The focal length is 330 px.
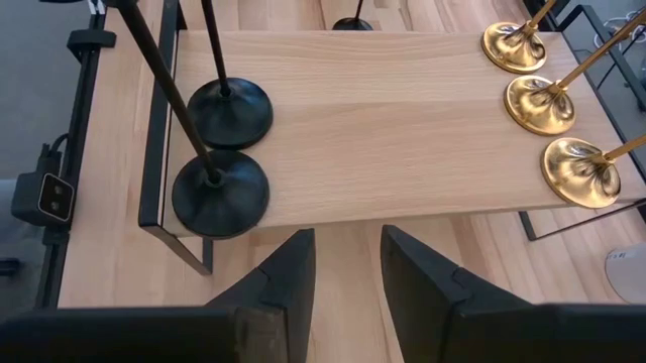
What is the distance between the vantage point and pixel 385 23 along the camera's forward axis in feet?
1.792

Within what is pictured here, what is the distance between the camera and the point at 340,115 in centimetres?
28.5

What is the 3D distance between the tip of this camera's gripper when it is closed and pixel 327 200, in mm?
140

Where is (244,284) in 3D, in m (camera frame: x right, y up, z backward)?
(-0.015, -0.020, -0.065)

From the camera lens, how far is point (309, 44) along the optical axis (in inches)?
12.40

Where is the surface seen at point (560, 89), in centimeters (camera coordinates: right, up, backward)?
(20.9, 8.2, -28.2)

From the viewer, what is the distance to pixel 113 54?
1.486 feet

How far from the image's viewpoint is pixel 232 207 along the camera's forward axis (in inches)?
8.66

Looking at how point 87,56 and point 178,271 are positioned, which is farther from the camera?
point 87,56

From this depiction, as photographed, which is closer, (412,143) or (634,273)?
(412,143)

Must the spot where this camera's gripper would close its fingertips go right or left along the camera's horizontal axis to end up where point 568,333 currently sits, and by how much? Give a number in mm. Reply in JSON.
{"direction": "right", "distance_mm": 17}

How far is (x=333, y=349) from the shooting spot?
33.8 centimetres

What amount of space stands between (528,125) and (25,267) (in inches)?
52.98

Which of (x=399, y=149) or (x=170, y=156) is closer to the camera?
(x=170, y=156)

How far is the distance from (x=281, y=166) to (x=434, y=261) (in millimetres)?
192

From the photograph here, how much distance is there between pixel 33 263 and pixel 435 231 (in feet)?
3.986

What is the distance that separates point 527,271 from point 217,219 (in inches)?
14.80

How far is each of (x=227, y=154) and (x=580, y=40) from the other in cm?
40.1

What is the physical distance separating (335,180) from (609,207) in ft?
1.405

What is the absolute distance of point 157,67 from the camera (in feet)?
0.384

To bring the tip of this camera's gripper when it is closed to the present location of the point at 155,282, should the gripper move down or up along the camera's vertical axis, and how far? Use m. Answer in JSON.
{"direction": "down", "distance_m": 0.087}

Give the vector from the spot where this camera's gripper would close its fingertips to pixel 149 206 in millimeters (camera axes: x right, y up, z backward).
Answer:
(-117, 4, -92)

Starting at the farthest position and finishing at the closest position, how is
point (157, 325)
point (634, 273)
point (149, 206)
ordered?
point (634, 273) → point (149, 206) → point (157, 325)

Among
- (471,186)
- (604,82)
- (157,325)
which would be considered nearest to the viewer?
(157,325)

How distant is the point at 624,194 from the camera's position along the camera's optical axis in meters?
0.281

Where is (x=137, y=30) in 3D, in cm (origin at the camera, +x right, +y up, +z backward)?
(-5.9, 4.9, -10.3)

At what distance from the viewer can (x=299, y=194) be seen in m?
0.249
